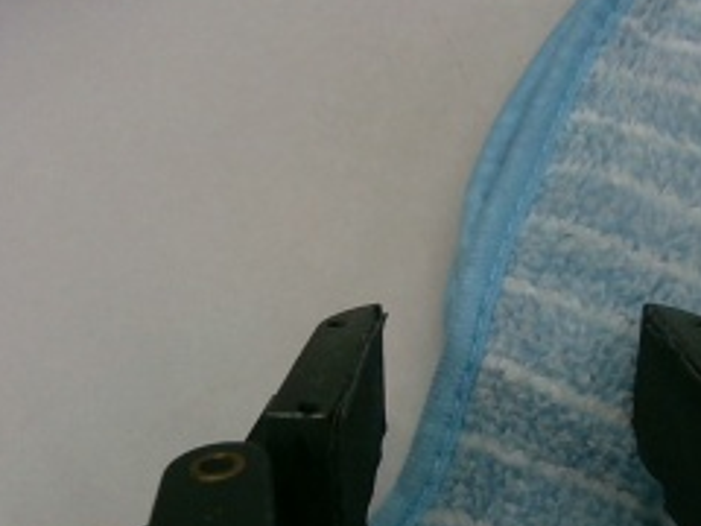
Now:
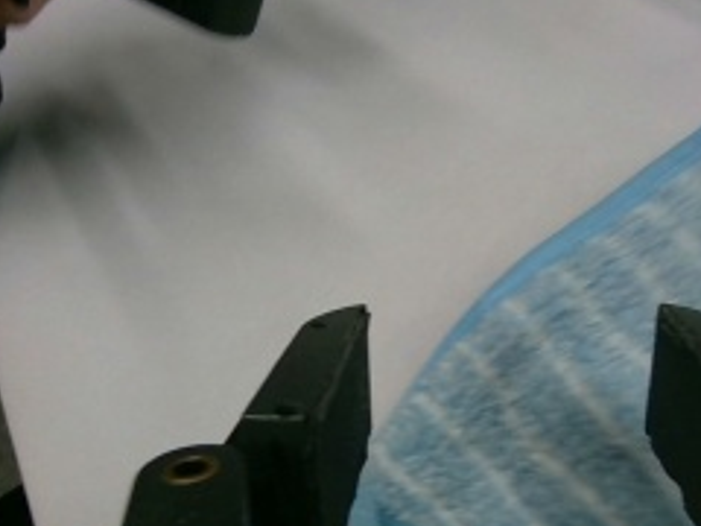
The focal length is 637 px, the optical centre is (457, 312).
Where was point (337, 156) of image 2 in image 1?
out of view
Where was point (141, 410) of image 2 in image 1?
out of view
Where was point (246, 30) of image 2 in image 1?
moved
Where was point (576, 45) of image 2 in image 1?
out of view
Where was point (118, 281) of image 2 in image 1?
out of view
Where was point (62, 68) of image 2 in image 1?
out of view
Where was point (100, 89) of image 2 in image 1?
out of view
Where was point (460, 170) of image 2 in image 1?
out of view
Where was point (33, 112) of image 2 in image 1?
out of view
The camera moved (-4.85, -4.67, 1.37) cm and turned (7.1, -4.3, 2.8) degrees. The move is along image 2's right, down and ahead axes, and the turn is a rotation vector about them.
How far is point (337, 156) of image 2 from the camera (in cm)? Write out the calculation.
Match in image 1: out of view, so can't triangulate
Depth by eye: about 22.4 cm
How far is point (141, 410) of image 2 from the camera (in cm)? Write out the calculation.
Match in image 1: out of view, so can't triangulate
Depth by eye: about 18.0 cm
